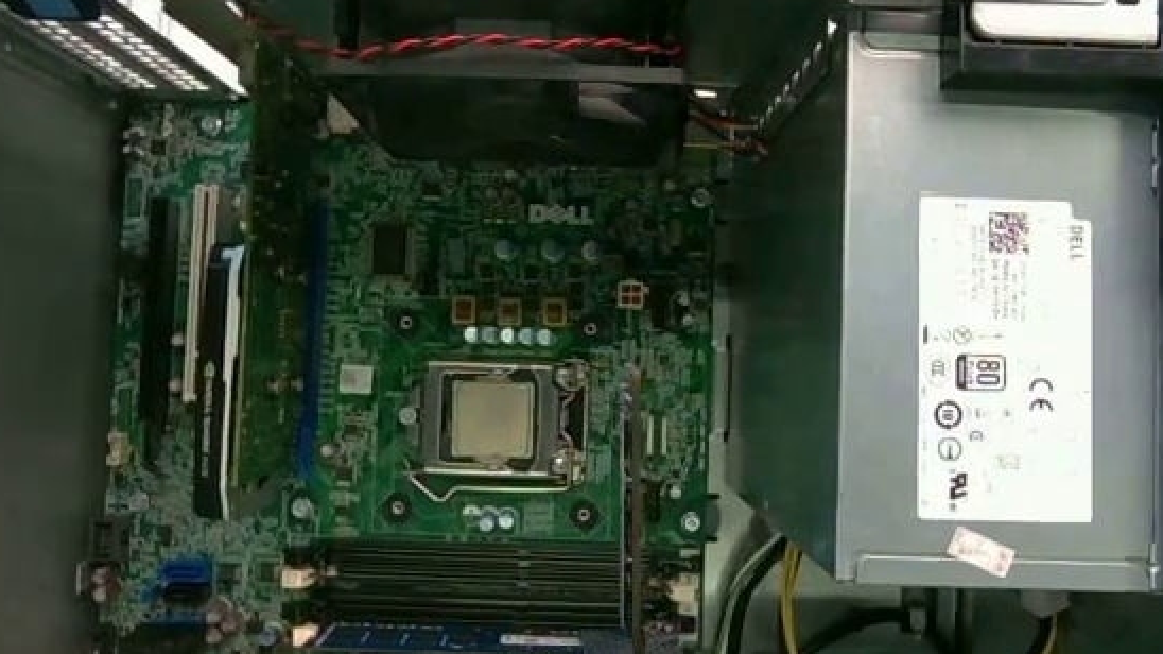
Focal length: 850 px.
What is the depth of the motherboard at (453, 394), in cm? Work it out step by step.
Physical size ≈ 24.2 cm
Opposite edges: (115, 365), (709, 416)
Size in the image = √((709 − 115)² + (416 − 365)²) = 596 px
Distance from the camera = focal length × physical size / size in the image = 850 × 24.2 / 596 = 34.5 cm
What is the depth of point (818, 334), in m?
0.223
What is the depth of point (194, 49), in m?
0.291
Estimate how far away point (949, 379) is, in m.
0.202
